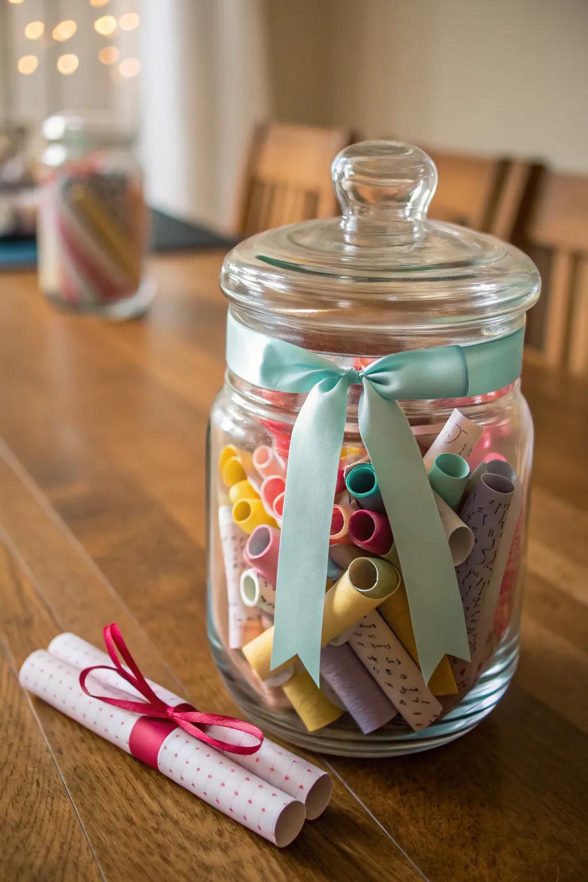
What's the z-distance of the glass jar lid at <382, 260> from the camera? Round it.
Approx. 49 cm.
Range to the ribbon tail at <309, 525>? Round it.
Approx. 48 cm.
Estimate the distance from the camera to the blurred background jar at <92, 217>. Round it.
Approx. 103 cm.
